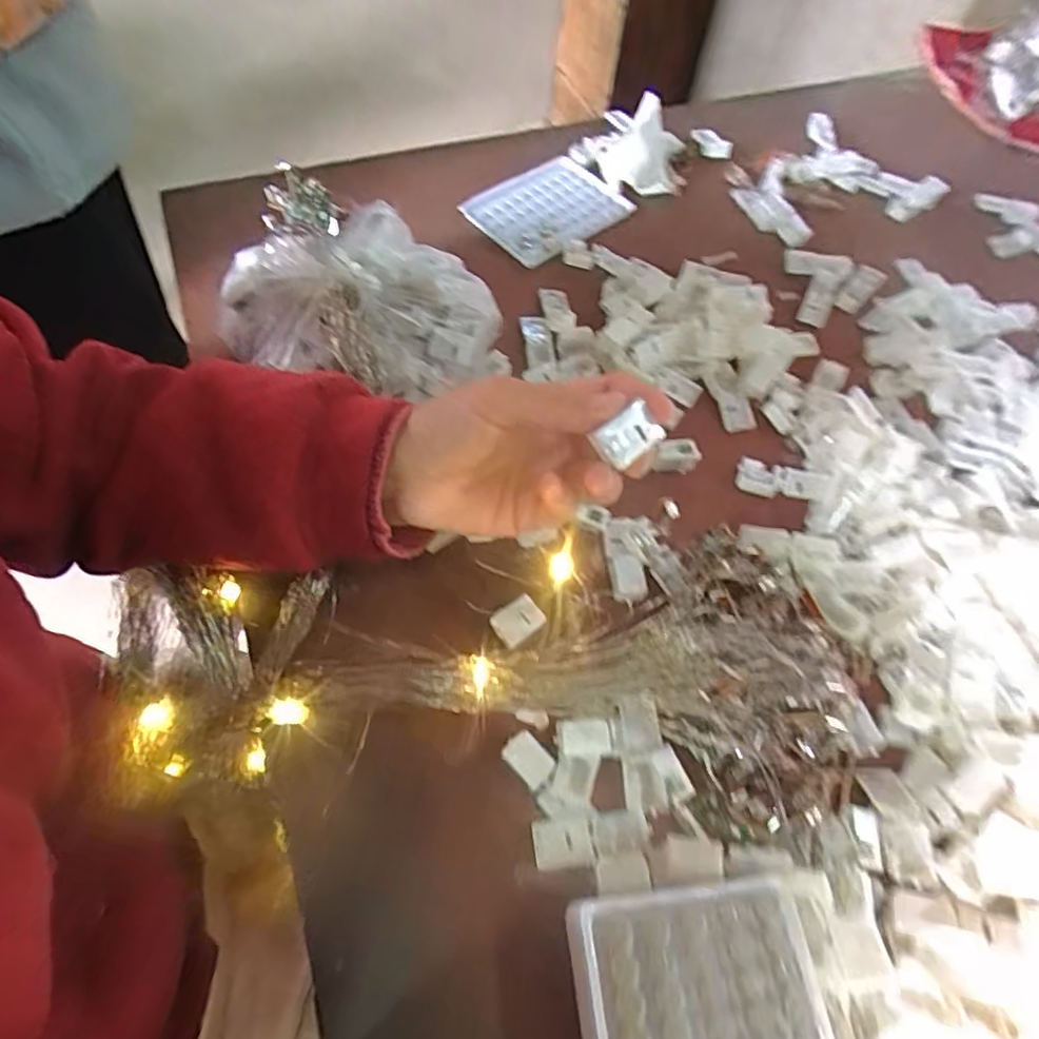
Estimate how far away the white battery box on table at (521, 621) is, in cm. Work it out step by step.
Opposite edges: (497, 637), (537, 605)
Actual size ≈ 2.9 cm
Size in pixels = sqrt((537 - 497)^2 + (637 - 605)^2) = 51 px
Focal length ≈ 600 px
Distance from the camera = focal length * actual size / size in pixels = 600 * 2.9 / 51 = 34.1 cm
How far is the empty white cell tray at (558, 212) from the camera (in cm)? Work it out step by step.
Opposite edges: (458, 208), (635, 209)
Actual size ≈ 15.6 cm
Size in pixels = sqrt((635 - 458)^2 + (209 - 208)^2) = 177 px
Distance from the camera = focal length * actual size / size in pixels = 600 * 15.6 / 177 = 52.9 cm
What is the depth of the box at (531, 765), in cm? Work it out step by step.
Opposite edges: (509, 739), (547, 783)
Actual size ≈ 3.0 cm
Size in pixels = sqrt((547 - 509)^2 + (783 - 739)^2) = 58 px
Distance from the camera = focal length * actual size / size in pixels = 600 * 3.0 / 58 = 31.0 cm
